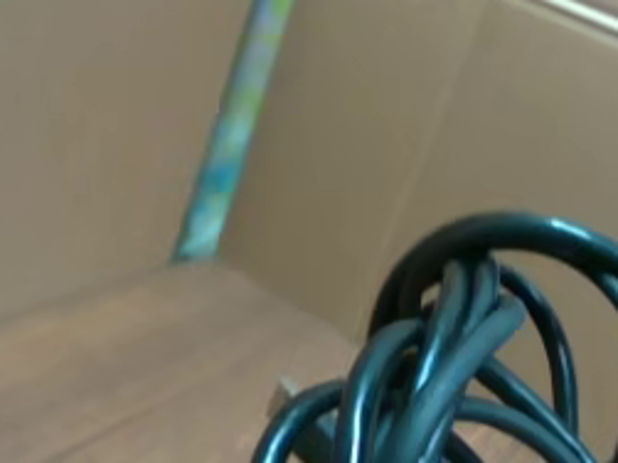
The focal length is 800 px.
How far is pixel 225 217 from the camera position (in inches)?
40.17

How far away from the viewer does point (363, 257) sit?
36.14 inches

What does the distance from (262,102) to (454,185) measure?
0.857 ft

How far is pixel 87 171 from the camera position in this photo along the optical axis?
0.787 metres

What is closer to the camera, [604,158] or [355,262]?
[604,158]

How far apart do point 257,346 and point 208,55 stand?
0.313 meters

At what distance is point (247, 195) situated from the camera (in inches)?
39.19

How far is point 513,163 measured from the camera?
2.642ft

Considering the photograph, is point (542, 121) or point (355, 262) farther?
point (355, 262)

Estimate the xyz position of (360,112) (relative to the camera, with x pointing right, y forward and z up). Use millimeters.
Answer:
(59, 890, 132)

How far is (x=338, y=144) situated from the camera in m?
0.912

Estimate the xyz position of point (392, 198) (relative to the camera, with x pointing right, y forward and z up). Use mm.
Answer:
(94, 885, 37)

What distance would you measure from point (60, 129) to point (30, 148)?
0.033 m

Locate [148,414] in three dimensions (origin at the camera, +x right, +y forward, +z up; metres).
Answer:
(-0.140, 0.720, -0.162)

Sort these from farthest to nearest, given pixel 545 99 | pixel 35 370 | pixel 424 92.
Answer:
pixel 424 92 > pixel 545 99 > pixel 35 370

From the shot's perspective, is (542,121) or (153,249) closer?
(542,121)

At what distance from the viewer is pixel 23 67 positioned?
2.193 ft

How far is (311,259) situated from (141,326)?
22.0 cm

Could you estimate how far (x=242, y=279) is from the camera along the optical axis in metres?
1.001

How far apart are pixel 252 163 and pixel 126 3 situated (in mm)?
300

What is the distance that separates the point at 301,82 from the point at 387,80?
112mm

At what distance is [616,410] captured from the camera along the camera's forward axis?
0.789m

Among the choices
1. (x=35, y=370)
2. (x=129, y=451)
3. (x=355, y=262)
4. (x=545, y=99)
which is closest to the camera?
(x=129, y=451)
